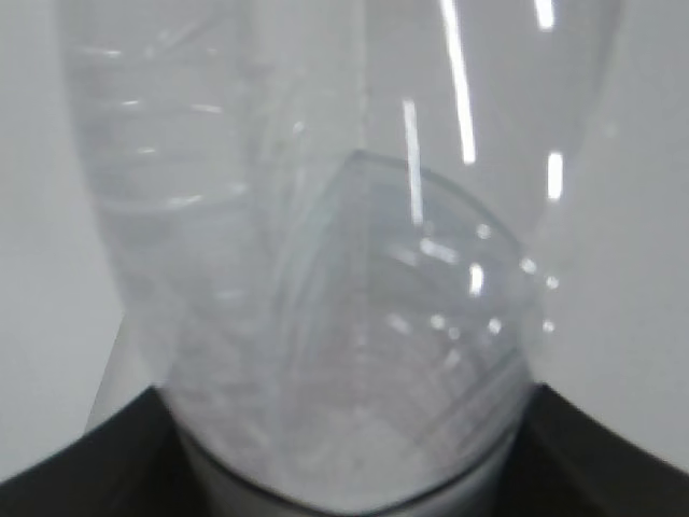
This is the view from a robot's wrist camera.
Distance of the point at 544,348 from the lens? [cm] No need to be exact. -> ~39 cm
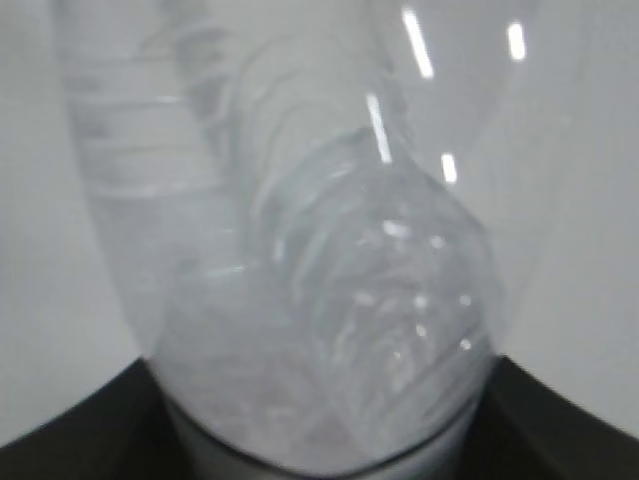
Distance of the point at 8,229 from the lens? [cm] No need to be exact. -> ~25 cm
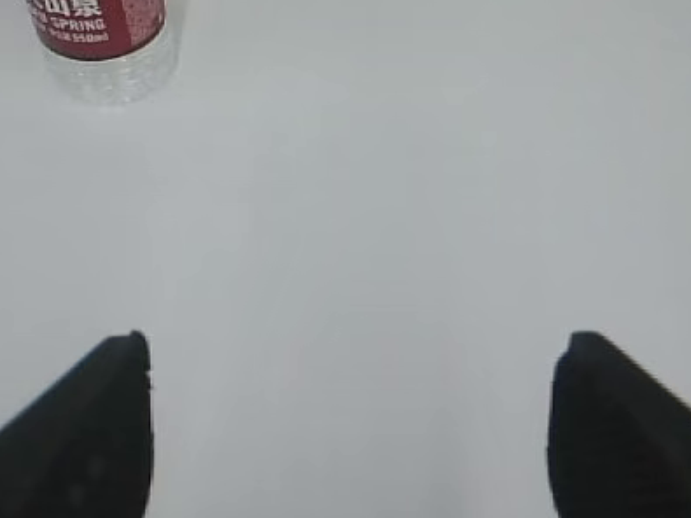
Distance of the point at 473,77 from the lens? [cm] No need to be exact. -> ~45 cm
